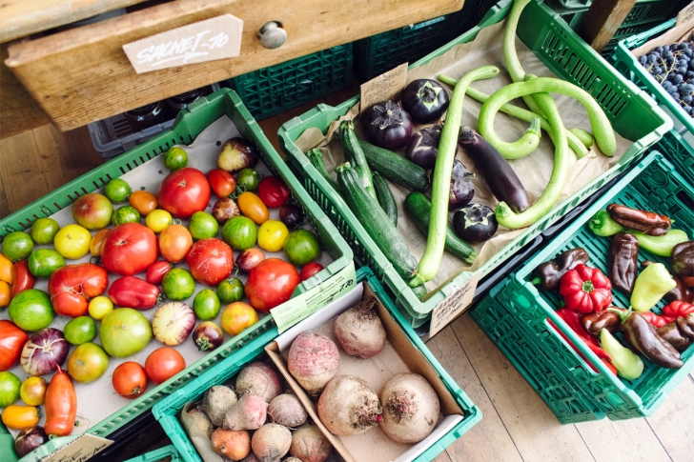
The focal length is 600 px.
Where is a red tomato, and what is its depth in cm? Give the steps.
Location: (76, 288)
Edges: (52, 304), (103, 269)
Size in pixels = √((103 − 52)² + (304 − 269)²) = 62 px
True size ≈ 9.1 cm
Distance from the camera = focal length × true size ÷ size in pixels = 600 × 9.1 ÷ 62 = 88.1 cm
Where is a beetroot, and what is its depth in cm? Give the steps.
Location: (408, 408)
Edges: (407, 373), (409, 442)
Size in pixels = √((409 − 407)² + (442 − 373)²) = 69 px
True size ≈ 9.8 cm
Distance from the camera = focal length × true size ÷ size in pixels = 600 × 9.8 ÷ 69 = 85.2 cm
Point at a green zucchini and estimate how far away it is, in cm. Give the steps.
Location: (376, 223)
Edges: (337, 167), (413, 275)
Size in pixels = √((413 − 337)² + (275 − 167)²) = 132 px
True size ≈ 21.0 cm
Distance from the camera = focal length × true size ÷ size in pixels = 600 × 21.0 ÷ 132 = 95.5 cm
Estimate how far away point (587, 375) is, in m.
0.920
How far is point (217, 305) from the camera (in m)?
0.914
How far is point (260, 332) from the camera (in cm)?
90.2
